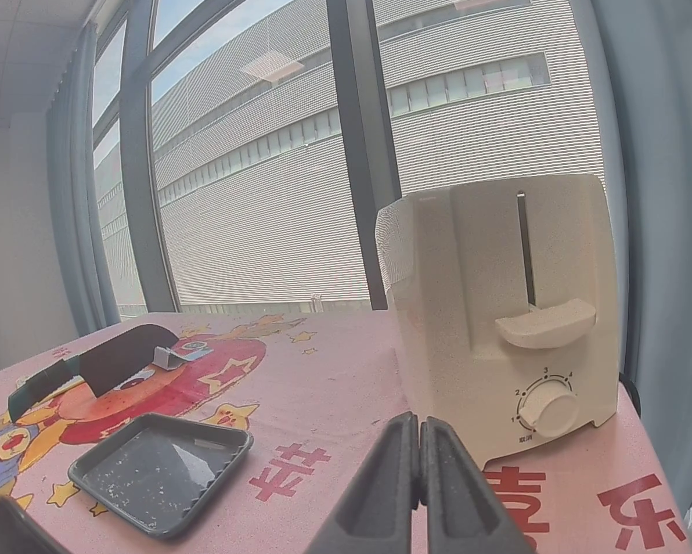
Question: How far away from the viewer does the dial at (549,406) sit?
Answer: 4.8 in

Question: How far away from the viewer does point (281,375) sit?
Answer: 13.5 in

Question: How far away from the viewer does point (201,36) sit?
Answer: 46.3 in

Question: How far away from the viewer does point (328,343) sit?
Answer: 16.0 in

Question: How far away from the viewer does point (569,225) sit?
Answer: 4.9 in

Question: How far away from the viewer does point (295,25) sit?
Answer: 34.6 in

